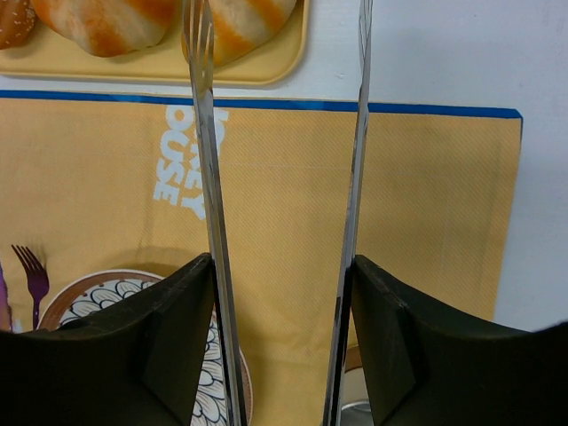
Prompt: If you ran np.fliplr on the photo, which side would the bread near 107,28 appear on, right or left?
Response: Right

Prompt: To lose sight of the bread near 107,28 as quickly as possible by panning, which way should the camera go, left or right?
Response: Right

